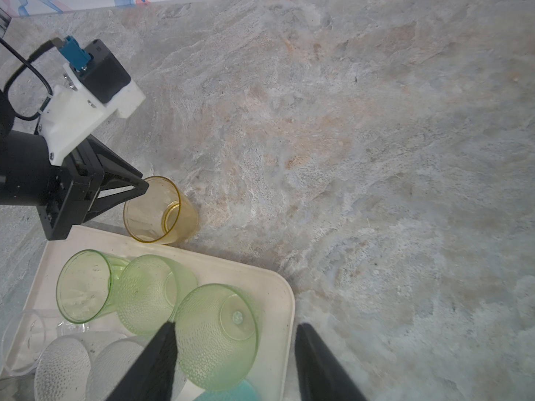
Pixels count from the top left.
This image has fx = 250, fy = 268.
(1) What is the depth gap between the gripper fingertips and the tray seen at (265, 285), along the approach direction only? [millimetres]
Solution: 162 millimetres.
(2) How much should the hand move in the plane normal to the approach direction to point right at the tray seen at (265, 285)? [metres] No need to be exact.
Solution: 0.04 metres right and 0.14 metres down.
